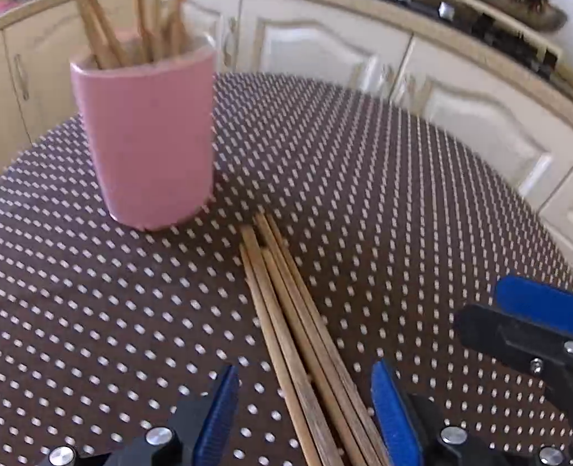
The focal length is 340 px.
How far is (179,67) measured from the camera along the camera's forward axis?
14.5cm

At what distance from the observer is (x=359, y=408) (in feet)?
0.494

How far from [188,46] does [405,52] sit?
555 millimetres

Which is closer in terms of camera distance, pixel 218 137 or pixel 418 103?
pixel 218 137

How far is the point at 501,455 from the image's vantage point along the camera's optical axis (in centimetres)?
5.9

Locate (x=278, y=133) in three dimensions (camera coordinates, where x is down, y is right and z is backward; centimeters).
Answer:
(-9.2, -0.8, -30.7)

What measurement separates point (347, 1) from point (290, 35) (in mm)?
163

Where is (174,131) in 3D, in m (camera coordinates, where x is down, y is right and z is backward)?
(-0.056, -0.060, -0.172)

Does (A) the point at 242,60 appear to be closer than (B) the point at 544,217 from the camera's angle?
No

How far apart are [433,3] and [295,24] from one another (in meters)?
0.314

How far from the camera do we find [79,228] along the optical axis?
0.680 ft

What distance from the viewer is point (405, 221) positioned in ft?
0.838

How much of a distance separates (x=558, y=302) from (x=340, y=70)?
691 mm

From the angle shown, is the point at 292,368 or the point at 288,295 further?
the point at 288,295

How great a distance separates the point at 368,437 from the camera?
5.62 inches

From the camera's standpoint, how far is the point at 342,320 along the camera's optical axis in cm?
19.1

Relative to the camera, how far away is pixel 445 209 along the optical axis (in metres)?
0.276

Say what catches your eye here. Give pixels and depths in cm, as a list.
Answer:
- pink cup (149, 133): 16.4 cm
- loose chopsticks (301, 346): 17.3 cm
